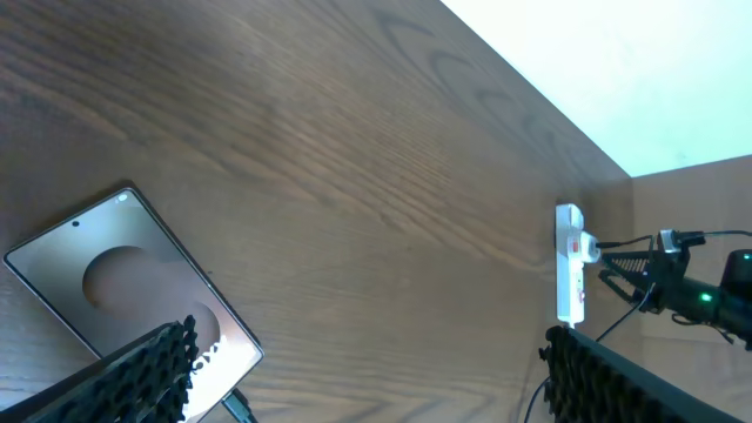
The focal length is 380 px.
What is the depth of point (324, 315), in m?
0.357
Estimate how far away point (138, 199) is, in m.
0.261
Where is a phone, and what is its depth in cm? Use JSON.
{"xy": [108, 269], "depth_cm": 24.7}
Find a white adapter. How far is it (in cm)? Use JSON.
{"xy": [578, 252], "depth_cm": 64.5}
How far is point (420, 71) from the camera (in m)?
0.497
